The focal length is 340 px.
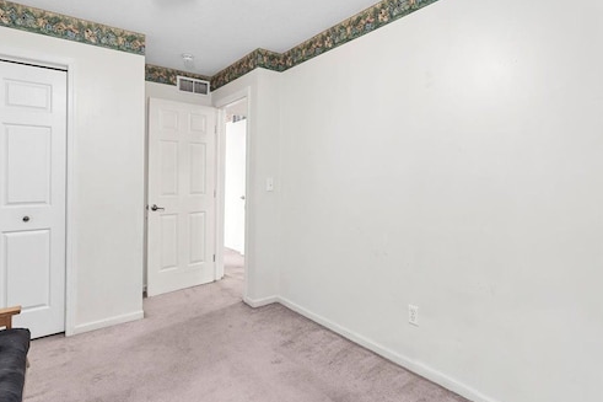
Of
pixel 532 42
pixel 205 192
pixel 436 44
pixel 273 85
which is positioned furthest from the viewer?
pixel 205 192

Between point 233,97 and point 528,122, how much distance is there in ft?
8.59

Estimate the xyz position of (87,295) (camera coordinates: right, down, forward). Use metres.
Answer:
(-1.71, 0.75, 2.59)

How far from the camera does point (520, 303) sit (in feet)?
5.74

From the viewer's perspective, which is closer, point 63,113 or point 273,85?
point 63,113

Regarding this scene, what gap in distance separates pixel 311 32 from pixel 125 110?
1.67 m

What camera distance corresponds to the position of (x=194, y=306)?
3186 mm

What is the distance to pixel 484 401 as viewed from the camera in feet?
6.15

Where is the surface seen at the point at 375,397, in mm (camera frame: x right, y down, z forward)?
(401, 1092, 1939)

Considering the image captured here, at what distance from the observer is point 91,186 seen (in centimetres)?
256

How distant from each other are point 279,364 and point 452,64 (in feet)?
6.99

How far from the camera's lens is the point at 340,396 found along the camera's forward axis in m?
1.94

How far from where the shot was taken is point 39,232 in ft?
7.96

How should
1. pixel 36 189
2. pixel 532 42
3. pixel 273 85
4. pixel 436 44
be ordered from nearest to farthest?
pixel 532 42 → pixel 436 44 → pixel 36 189 → pixel 273 85

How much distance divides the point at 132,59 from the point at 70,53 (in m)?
0.44

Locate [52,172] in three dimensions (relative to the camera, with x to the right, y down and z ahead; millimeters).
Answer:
(-1904, -217, 2438)

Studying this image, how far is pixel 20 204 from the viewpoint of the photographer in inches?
92.0

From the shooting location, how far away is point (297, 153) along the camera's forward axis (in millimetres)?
3091

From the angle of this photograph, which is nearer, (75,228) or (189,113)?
(75,228)

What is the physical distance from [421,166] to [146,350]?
2.24m

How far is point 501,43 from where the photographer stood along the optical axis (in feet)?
5.80

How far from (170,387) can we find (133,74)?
2.36m

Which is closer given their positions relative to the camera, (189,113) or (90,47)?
(90,47)
